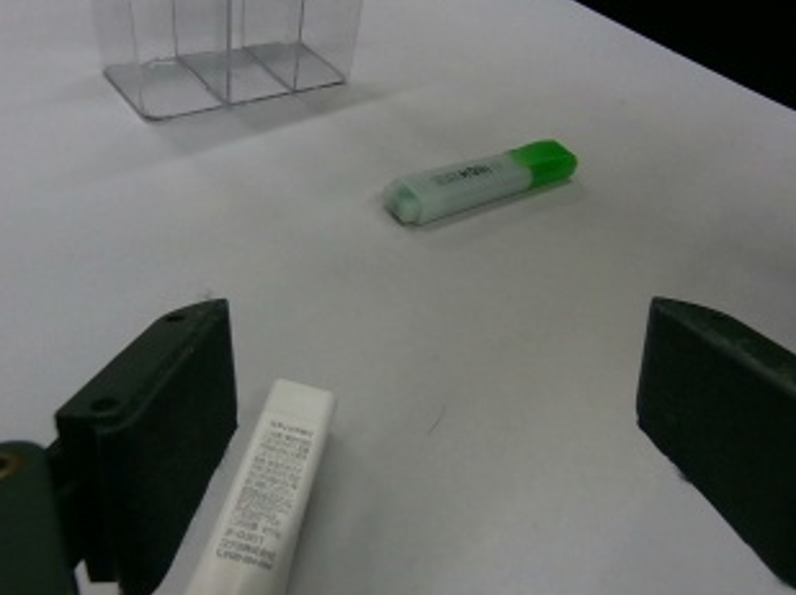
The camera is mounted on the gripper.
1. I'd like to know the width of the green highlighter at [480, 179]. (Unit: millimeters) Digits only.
24
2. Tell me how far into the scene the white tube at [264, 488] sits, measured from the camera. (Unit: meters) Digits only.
0.140
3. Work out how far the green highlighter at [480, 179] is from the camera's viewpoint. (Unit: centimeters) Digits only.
27.3
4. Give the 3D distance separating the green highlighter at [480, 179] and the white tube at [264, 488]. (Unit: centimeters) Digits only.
18.5
